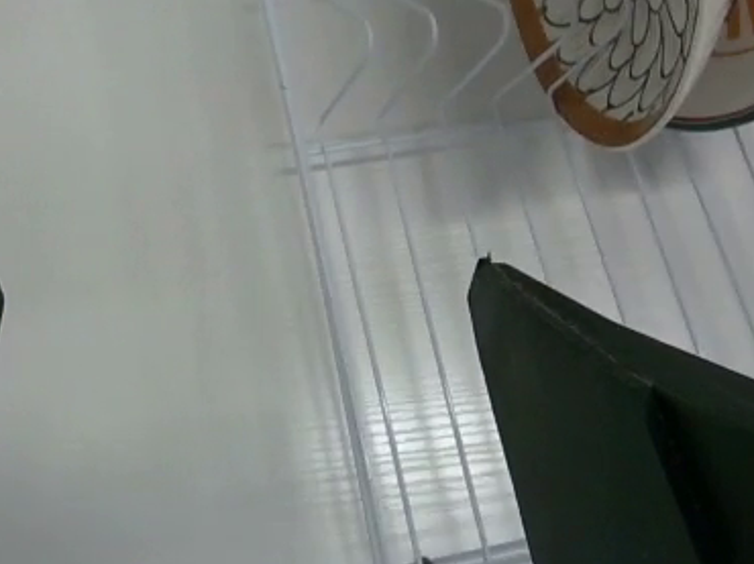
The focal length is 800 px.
Compared with the jaws, the dish rack @ <304, 174> is off to the right.
